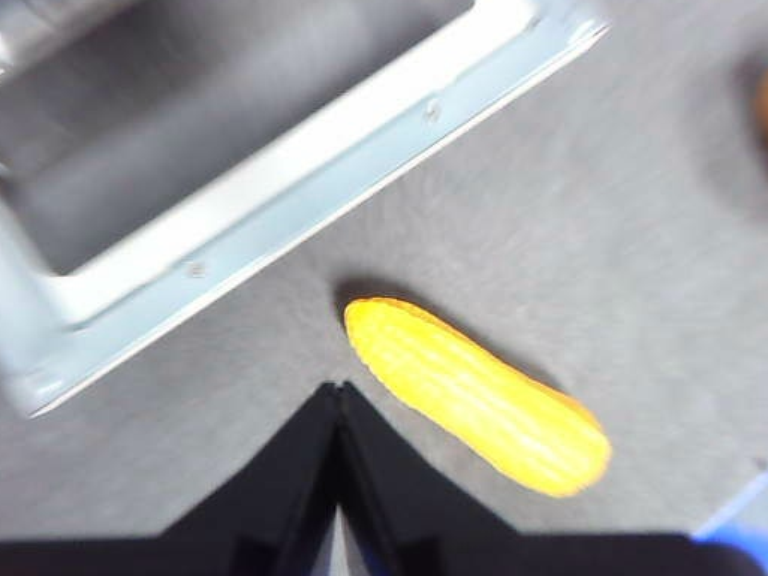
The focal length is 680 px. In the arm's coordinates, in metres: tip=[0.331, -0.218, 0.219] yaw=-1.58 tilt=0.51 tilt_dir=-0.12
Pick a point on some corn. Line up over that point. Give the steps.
Corn: pixel (529, 430)
Going straight down, the gripper lands at: (311, 389)
Offset right in the picture ≈ 0.095 m
Offset up in the picture ≈ -0.016 m
Picture right, in the arm's axes = (cos(yaw), sin(yaw)) = (cos(-1.58), sin(-1.58)) = (-0.009, -1.000)
Picture up, in the arm's axes = (-sin(yaw), cos(yaw)) = (1.000, -0.009)
Move = offset right × picture right + offset up × picture up = 0.095 × (-0.009, -1.000) + (-0.016) × (1.000, -0.009) = (-0.017, -0.095) m
New position = tip + move = (0.331, -0.218) + (-0.017, -0.095) = (0.314, -0.313) m
Distance to move = √((-0.017)² + (-0.095)²) = 0.097 m
Lined up before the move (within 0.02 m)? 0.097 ≥ 0.02, so no
